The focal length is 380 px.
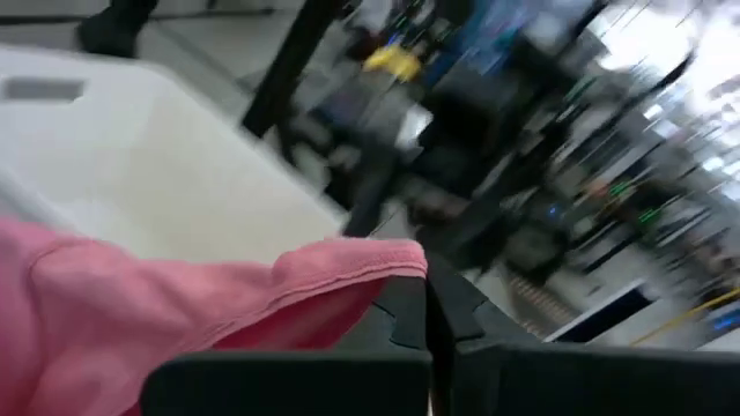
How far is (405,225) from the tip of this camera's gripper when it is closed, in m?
0.16

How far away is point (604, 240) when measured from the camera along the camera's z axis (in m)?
4.42

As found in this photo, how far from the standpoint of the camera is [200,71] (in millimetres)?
2655

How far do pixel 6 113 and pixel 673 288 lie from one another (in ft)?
19.48

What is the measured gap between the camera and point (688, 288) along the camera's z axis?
4.54m

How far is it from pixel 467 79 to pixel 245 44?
3694 millimetres

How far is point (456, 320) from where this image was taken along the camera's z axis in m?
0.07

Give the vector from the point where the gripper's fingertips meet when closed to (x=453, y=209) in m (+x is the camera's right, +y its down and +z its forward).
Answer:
(0.044, -0.018, 0.150)

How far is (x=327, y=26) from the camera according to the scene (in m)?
0.51

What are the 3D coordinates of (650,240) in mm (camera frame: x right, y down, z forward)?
(3314, 376, 4455)

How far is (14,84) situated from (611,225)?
5.13 meters

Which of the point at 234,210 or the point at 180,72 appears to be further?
the point at 180,72

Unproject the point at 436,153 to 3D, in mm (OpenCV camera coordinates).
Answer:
(44, -40, 265)

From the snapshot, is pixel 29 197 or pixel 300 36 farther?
pixel 300 36

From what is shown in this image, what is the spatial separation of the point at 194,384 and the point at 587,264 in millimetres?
5172

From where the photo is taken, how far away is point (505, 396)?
0.152ft

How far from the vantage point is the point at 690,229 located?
4.36m

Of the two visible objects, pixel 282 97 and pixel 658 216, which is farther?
pixel 658 216

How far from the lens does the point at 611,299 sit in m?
2.27

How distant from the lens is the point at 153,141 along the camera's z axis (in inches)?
20.23

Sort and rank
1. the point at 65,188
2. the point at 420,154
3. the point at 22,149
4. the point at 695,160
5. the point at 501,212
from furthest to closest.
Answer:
the point at 695,160
the point at 65,188
the point at 22,149
the point at 420,154
the point at 501,212

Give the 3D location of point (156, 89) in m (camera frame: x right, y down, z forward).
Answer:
(-0.281, -0.155, 0.478)

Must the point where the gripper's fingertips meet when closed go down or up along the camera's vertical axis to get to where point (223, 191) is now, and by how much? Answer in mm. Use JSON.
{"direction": "up", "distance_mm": 44}

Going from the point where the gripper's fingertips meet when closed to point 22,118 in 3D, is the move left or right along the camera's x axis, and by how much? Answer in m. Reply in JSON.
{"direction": "left", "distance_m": 0.349}

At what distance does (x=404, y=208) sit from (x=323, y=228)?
262mm

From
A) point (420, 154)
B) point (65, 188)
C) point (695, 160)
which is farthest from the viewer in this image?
point (695, 160)

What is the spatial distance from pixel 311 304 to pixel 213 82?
9.621 ft
